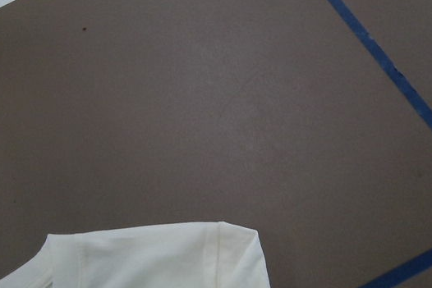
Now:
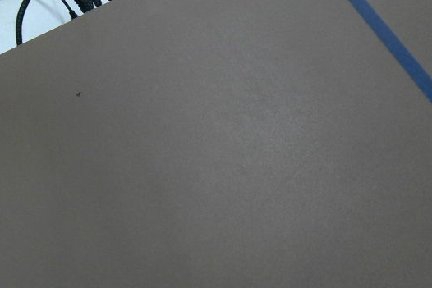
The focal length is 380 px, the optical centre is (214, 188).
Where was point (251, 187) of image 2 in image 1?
[222, 89]
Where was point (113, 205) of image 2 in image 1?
[120, 107]
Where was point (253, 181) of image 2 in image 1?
[223, 85]
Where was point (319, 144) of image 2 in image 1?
[269, 57]
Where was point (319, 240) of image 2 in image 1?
[270, 120]
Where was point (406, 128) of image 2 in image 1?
[330, 43]
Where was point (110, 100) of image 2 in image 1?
[110, 32]
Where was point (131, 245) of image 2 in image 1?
[136, 134]
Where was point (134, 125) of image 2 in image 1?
[131, 50]
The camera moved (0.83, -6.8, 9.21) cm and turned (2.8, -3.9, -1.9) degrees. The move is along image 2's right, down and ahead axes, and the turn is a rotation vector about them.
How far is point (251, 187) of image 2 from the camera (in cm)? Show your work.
In image 1: (222, 89)
Lens distortion: small
Corrected for the turn = (222, 89) rotated by (-2.8, 3.9, 1.9) degrees = (251, 109)
Shift in y = 109 - 187 = -78 px
Pixels from centre = 109 - 188 = -79 px
Depth = (focal length * move down - pixels from centre * move ahead) / shift = (380 * (-6.8) - (-79) * 9.21) / (-78) = (-2584 - (-727.59)) / (-78) = -1856.41 / (-78) = 23.8 cm
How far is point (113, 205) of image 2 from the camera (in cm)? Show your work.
In image 1: (120, 107)
Lens distortion: small
Corrected for the turn = (120, 107) rotated by (-2.8, 3.9, 1.9) degrees = (150, 125)
Shift in y = 125 - 205 = -80 px
Pixels from centre = 125 - 188 = -63 px
Depth = (focal length * move down - pixels from centre * move ahead) / shift = (380 * (-6.8) - (-63) * 9.21) / (-80) = (-2584 - (-580.23)) / (-80) = -2003.77 / (-80) = 25.0 cm
